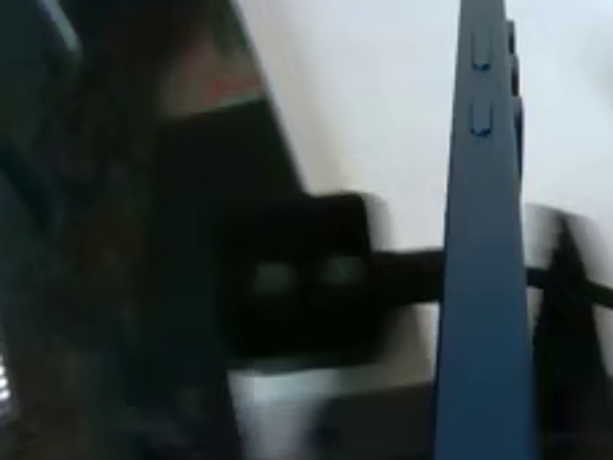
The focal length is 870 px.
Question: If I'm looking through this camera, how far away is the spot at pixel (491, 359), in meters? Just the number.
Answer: 0.084

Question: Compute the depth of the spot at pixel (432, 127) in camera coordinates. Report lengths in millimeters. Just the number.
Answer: 455

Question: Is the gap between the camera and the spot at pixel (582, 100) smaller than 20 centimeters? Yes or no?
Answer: No.

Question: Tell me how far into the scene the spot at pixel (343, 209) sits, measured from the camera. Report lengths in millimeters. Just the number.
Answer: 228

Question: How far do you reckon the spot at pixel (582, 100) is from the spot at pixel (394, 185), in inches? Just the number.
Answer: 4.5

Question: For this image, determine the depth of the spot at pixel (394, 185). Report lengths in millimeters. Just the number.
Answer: 488

